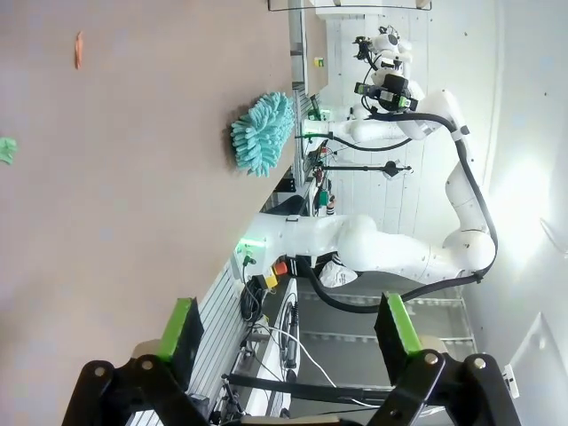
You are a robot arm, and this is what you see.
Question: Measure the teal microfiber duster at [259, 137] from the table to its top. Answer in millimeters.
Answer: 64 millimeters

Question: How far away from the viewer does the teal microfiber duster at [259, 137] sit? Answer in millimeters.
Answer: 486 millimeters

